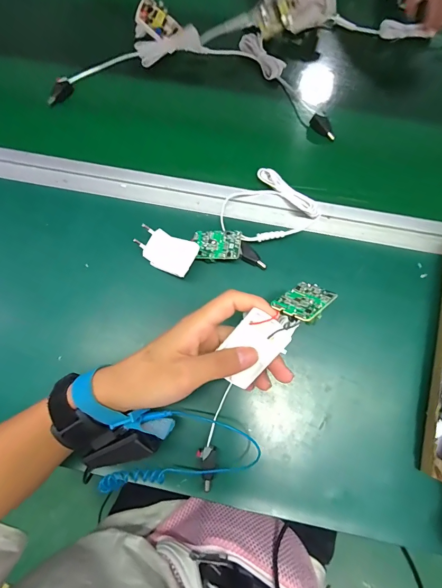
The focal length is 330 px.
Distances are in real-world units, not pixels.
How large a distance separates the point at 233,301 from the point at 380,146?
2.932 feet

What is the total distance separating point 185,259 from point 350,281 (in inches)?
7.29

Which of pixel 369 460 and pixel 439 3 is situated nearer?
pixel 369 460

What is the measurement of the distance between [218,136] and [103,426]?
57.4 centimetres

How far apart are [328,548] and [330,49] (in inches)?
28.46

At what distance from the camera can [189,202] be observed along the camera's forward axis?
0.400 metres

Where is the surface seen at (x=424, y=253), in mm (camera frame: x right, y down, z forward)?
(231, -46, 379)

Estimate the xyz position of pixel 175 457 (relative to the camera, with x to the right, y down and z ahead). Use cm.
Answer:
(-4.6, 16.7, 34.1)

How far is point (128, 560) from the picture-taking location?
0.362m

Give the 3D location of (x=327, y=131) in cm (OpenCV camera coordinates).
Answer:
(13.5, -20.7, 42.6)

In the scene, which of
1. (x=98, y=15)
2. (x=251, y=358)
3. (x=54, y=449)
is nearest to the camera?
(x=251, y=358)

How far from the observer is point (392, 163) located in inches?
36.55

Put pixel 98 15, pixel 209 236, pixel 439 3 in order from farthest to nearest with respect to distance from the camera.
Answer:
pixel 98 15 → pixel 439 3 → pixel 209 236

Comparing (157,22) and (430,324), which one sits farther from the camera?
(157,22)

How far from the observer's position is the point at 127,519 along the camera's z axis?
455mm

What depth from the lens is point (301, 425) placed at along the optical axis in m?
0.340

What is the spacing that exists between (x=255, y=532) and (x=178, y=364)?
0.997ft

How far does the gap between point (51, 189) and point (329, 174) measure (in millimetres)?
839

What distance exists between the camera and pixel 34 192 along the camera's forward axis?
417mm

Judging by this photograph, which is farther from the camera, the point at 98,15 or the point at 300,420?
the point at 98,15

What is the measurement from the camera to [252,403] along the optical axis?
0.349 m

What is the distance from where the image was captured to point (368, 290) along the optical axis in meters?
0.370

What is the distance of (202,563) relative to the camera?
350mm
